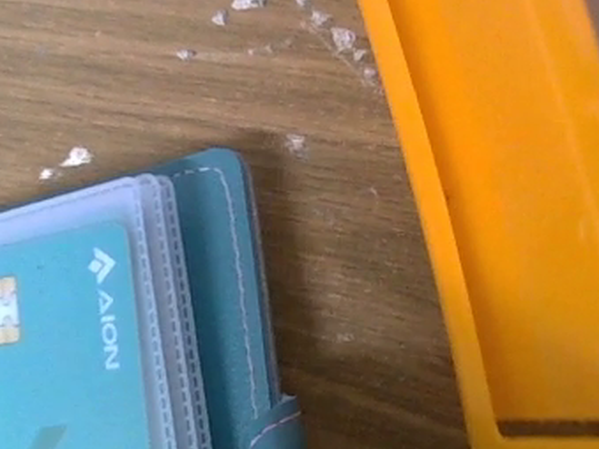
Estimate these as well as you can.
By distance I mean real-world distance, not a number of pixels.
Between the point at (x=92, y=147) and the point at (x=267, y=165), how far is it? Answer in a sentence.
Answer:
The real-world distance between the point at (x=267, y=165) and the point at (x=92, y=147) is approximately 1.4 in.
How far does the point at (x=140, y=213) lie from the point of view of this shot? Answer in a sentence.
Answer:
Measured from the camera, the point at (x=140, y=213) is 4.1 in away.
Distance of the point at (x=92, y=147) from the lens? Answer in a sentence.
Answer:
The range from the camera to the point at (x=92, y=147) is 5.1 in.
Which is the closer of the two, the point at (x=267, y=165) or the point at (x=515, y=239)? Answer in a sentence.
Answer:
In the depth comparison of the point at (x=267, y=165) and the point at (x=515, y=239), the closer one is the point at (x=515, y=239).
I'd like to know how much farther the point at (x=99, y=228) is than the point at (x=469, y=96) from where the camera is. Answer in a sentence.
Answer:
Measured from the camera, the point at (x=99, y=228) sits behind the point at (x=469, y=96) by 1.2 in.
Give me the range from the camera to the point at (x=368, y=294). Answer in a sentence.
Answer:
The camera sees the point at (x=368, y=294) at a depth of 4.4 in.
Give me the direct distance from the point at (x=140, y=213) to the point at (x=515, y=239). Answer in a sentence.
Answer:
Measured in 3D, the distance from the point at (x=140, y=213) to the point at (x=515, y=239) is 2.3 in.
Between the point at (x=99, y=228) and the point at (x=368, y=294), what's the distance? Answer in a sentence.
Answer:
The point at (x=368, y=294) lies at a distance from the point at (x=99, y=228) of about 1.7 in.
